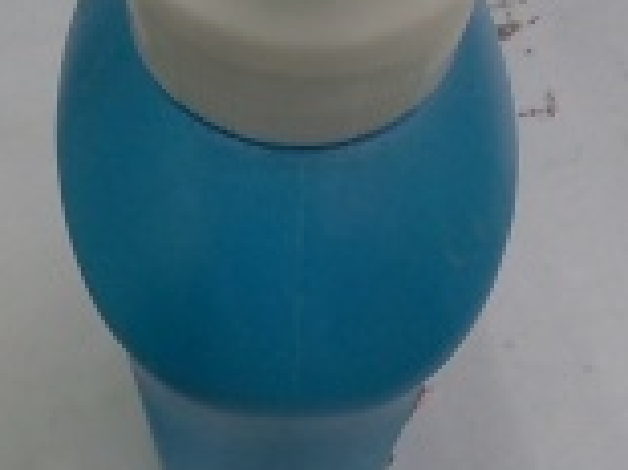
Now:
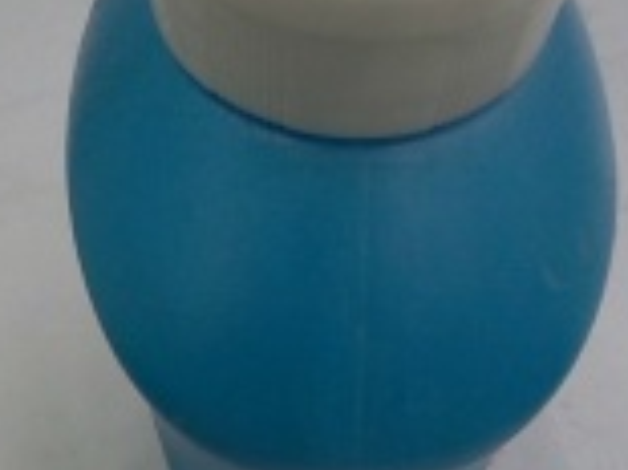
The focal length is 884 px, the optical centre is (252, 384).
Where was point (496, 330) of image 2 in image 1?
[408, 293]
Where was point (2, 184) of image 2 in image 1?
out of view
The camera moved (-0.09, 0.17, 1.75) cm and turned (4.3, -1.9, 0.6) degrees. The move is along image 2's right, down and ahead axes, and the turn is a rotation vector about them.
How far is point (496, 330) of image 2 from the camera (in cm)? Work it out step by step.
In image 1: (408, 293)
Lens distortion: small
Without the rotation = (408, 293) rotated by (-4.3, 1.9, -0.6) degrees = (437, 358)
Parallax in x = 437 - 496 = -59 px
Pixels from centre = 437 - 252 = 185 px
Depth = (focal length * move right - pixels from centre * move ahead) / parallax = (884 * (-0.09) - 185 * 1.75) / (-59) = (-79.56 - 323.75) / (-59) = -403.31 / (-59) = 6.8 cm
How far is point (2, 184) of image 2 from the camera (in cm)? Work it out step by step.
In image 1: out of view, so can't triangulate
Estimated depth ~ 27.9 cm
